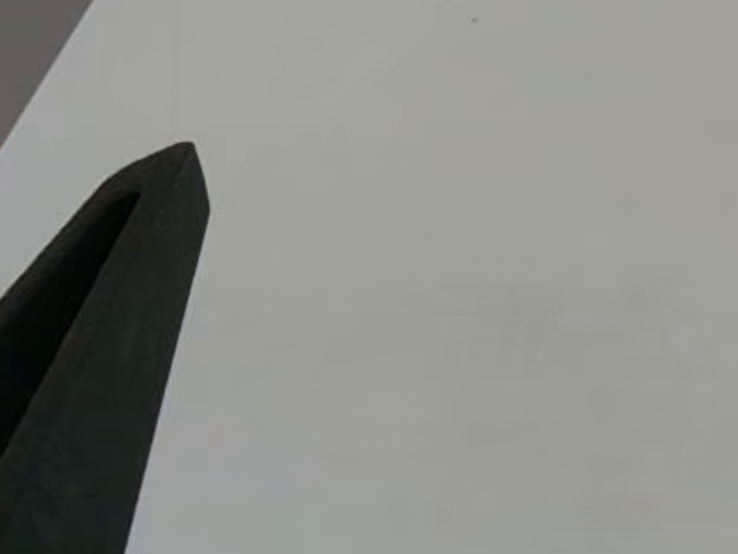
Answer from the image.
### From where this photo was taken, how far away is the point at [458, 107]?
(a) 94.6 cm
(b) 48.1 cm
b

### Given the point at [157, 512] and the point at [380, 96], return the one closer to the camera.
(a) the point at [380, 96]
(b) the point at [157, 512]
b

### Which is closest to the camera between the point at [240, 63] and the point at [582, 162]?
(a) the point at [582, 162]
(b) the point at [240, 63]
a

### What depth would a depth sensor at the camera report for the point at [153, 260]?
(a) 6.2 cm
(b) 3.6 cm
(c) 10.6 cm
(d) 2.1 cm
c

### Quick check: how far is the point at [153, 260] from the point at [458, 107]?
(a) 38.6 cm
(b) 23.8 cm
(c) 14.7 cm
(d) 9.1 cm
a

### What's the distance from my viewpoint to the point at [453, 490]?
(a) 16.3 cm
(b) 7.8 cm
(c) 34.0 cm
c

